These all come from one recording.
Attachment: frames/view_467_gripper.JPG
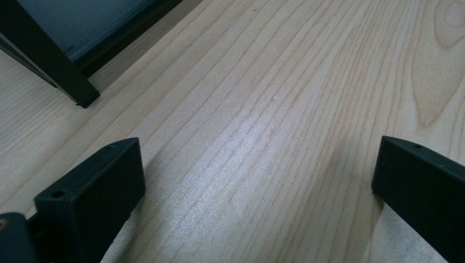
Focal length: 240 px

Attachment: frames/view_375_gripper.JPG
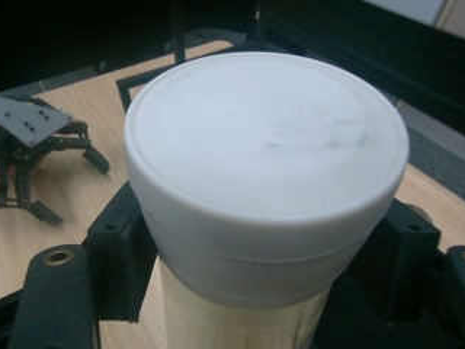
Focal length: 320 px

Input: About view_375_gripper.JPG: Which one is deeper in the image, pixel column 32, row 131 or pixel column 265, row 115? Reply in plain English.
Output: Of pixel column 265, row 115 and pixel column 32, row 131, the one farther from the camera is pixel column 32, row 131.
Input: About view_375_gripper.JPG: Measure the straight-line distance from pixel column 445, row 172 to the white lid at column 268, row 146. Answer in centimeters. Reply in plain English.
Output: A straight line from pixel column 445, row 172 to the white lid at column 268, row 146 would be 137.2 centimetres long.
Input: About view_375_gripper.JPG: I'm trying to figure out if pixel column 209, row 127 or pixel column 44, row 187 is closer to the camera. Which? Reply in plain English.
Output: For pixel column 209, row 127 versus pixel column 44, row 187, closer to the camera is pixel column 209, row 127.
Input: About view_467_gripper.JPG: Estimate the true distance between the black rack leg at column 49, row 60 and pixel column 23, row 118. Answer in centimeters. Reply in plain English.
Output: The black rack leg at column 49, row 60 and pixel column 23, row 118 are 4.2 centimetres apart.
